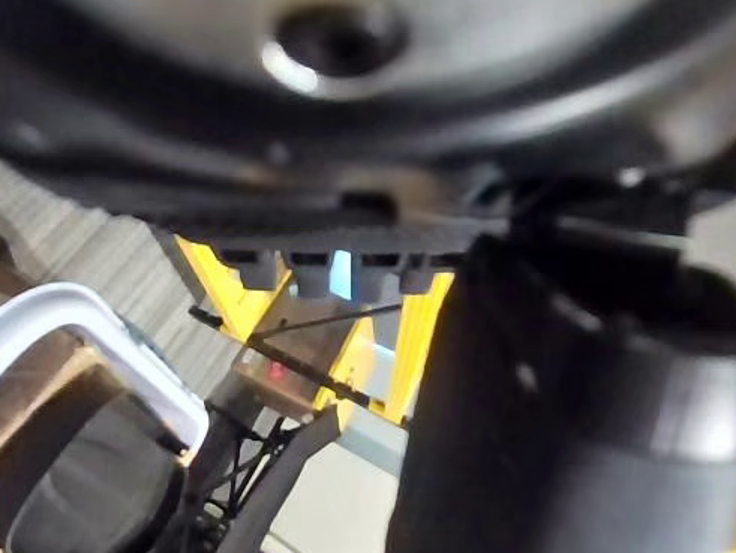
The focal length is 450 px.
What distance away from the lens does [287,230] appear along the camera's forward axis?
0.070 m

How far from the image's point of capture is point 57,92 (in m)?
0.048

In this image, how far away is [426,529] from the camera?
0.058m

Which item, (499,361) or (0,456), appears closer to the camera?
(499,361)

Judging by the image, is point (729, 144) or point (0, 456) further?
point (0, 456)

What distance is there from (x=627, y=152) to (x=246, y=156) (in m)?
0.041

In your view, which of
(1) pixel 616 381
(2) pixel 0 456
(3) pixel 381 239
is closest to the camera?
(1) pixel 616 381

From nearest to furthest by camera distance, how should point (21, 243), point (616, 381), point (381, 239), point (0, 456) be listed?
point (616, 381) → point (381, 239) → point (0, 456) → point (21, 243)

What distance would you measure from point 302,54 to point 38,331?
0.352m

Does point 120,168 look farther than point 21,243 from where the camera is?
No

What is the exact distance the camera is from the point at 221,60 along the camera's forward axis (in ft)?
0.154

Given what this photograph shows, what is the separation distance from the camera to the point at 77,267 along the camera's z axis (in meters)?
1.003

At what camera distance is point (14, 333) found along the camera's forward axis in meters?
0.291

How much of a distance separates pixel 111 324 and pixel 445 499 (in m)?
0.403

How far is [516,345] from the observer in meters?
0.049

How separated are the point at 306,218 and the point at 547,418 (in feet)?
0.133

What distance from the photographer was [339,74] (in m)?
0.047

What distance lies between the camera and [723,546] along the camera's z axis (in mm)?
43

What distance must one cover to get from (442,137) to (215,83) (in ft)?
0.081

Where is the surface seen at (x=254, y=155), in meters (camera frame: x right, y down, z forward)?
(-0.013, -0.014, 0.052)

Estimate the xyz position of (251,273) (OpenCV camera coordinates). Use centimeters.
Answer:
(-2.7, -0.1, 10.3)

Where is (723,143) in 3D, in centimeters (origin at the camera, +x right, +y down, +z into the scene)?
(3.7, -1.4, 5.0)
